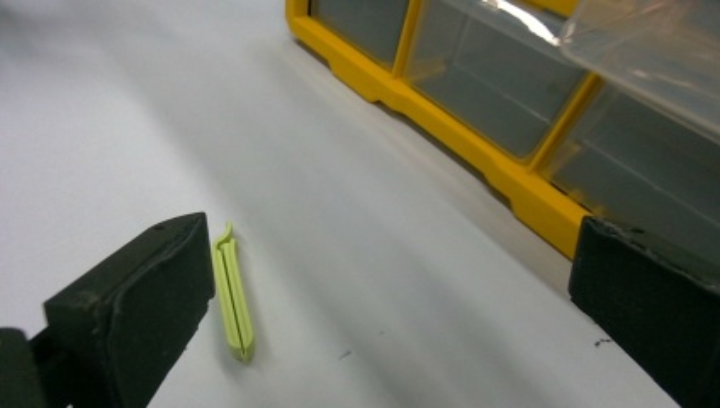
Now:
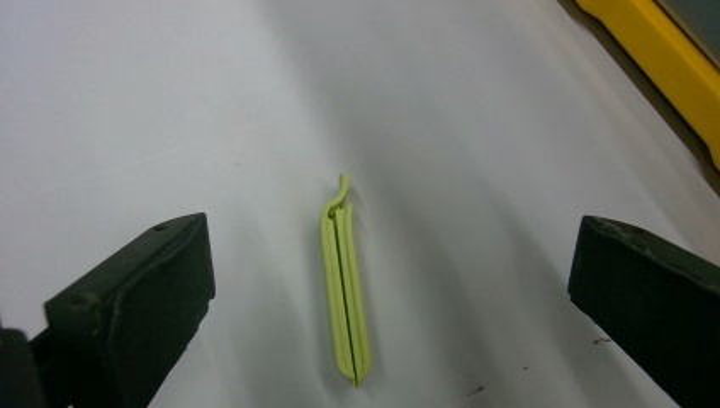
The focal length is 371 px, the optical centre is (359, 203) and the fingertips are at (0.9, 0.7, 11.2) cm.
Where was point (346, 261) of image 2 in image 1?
[232, 273]
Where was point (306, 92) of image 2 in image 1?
[202, 179]
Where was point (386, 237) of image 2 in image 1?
[266, 261]
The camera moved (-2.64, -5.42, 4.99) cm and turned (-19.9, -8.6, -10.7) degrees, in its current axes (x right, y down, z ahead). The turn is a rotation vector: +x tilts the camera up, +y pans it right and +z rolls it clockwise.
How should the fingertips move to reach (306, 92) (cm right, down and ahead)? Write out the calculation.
Same point in image 1: (202, 179)
Lens distortion: small
Corrected for the turn = (202, 179) rotated by (19.9, 8.6, 10.7) degrees = (272, 20)
Parallax in y = 20 − 92 = -72 px
Pixels from centre = 20 − 203 = -183 px
Depth = (focal length × move down − pixels from centre × move ahead) ÷ parallax = (371 × (-5.42) − (-183) × 4.99) ÷ (-72) = (-2010.82 − (-913.17)) ÷ (-72) = -1097.65 ÷ (-72) = 15.2 cm
Right of the camera = (x − centre x) × depth ÷ focal length = (306 − 359) × 15.2 ÷ 371 = -2.2 cm
Down from the camera = (y − centre y) × depth ÷ focal length = (92 − 203) × 15.2 ÷ 371 = -4.5 cm
Offset = (right, down, depth) − fingertips = (-2.2, -4.5, 15.2) − (0.9, 0.7, 11.2) = (-3.1, -5.2, 4.0) cm
Between the fingers? no
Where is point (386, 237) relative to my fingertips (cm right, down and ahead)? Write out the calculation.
Same point in image 1: (266, 261)
Lens distortion: small
Corrected for the turn = (266, 261) rotated by (19.9, 8.6, 10.7) degrees = (326, 118)
Parallax in y = 118 − 237 = -119 px
Pixels from centre = 118 − 203 = -85 px
Depth = (focal length × move down − pixels from centre × move ahead) ÷ parallax = (371 × (-5.42) − (-85) × 4.99) ÷ (-119) = (-2010.82 − (-424.15)) ÷ (-119) = -1586.67 ÷ (-119) = 13.3 cm
Right of the camera = (x − centre x) × depth ÷ focal length = (386 − 359) × 13.3 ÷ 371 = 1.0 cm
Down from the camera = (y − centre y) × depth ÷ focal length = (237 − 203) × 13.3 ÷ 371 = 1.2 cm
Offset = (right, down, depth) − fingertips = (1.0, 1.2, 13.3) − (0.9, 0.7, 11.2) = (0.1, 0.5, 2.1) cm
Between the fingers? no
